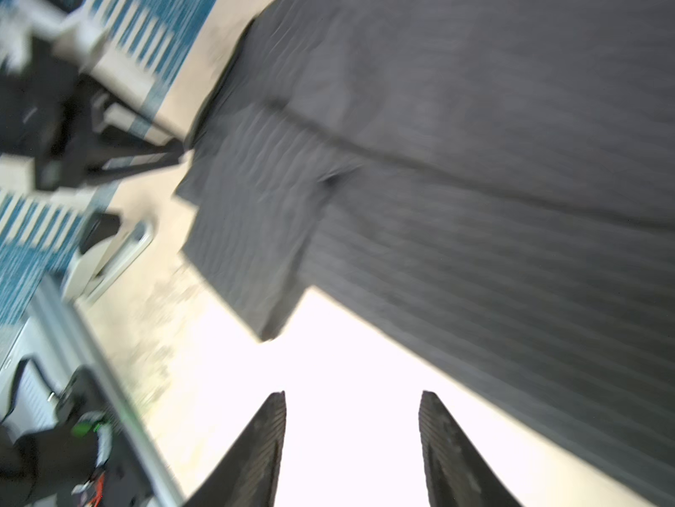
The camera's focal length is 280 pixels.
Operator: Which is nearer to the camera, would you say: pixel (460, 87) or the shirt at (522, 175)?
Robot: the shirt at (522, 175)
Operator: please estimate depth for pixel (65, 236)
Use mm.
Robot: approx. 514 millimetres
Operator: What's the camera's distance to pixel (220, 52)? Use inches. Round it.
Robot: approx. 16 inches
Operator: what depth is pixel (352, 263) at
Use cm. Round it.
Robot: approx. 23 centimetres
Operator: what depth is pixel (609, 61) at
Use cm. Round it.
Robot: approx. 19 centimetres
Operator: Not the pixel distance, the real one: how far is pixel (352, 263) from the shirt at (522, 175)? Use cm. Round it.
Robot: approx. 14 centimetres
